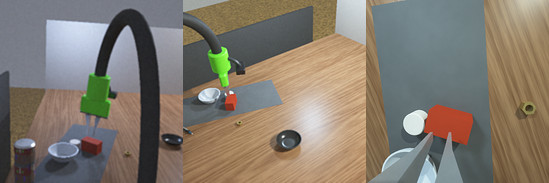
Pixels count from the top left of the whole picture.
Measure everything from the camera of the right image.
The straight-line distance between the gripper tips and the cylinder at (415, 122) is 64 mm.
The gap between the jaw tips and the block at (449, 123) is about 23 mm.
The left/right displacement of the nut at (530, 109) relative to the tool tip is 144 mm to the right.
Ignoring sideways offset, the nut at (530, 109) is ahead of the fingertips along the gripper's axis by 44 mm.
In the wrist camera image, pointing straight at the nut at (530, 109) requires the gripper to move up.
